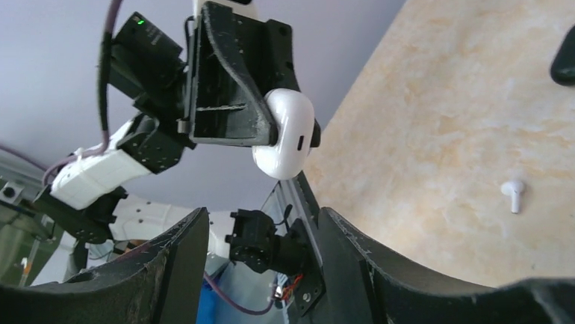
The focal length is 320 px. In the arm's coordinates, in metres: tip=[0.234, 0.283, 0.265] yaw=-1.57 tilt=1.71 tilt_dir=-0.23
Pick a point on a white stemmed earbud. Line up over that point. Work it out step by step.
White stemmed earbud: pixel (513, 187)
Spot straight below the gripper: below the image
Offset right in the image ≈ 0.055 m
Offset up in the image ≈ 0.122 m
Image right, in the arm's axes = (cos(yaw), sin(yaw)) = (cos(-1.57), sin(-1.57)) = (0.001, -1.000)
Image up, in the arm's axes = (-sin(yaw), cos(yaw)) = (1.000, 0.001)
Move = offset right × image right + offset up × image up = 0.055 × (0.001, -1.000) + 0.122 × (1.000, 0.001) = (0.122, -0.055) m
Goal = tip + move = (0.234, 0.283) + (0.122, -0.055) = (0.356, 0.228) m
Length of the move = √(0.122² + (-0.055)²) = 0.134 m
Lined up before the move (within 0.02 m)? 0.134 ≥ 0.02, so no
